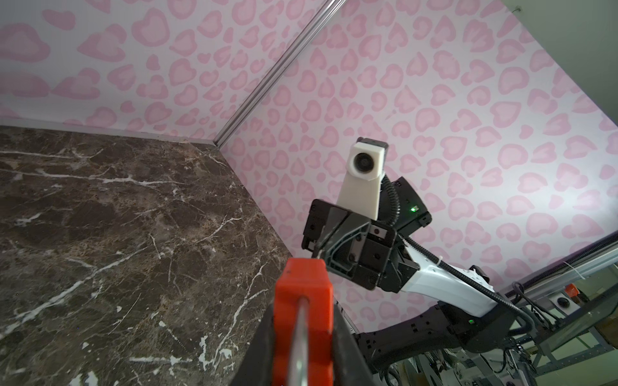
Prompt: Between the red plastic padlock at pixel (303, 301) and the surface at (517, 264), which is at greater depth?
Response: The surface at (517, 264)

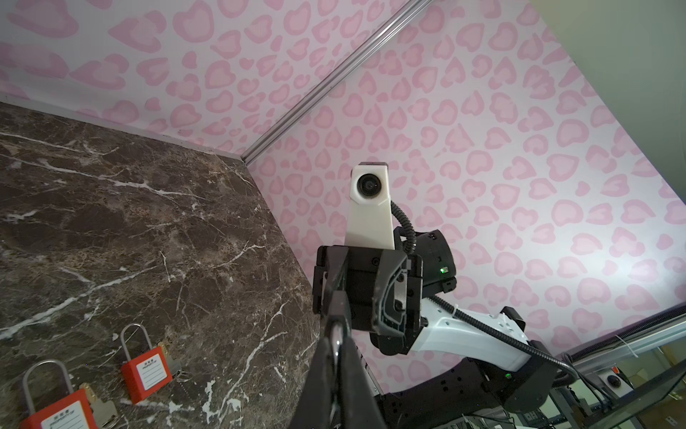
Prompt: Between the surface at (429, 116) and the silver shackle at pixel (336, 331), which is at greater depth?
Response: The surface at (429, 116)

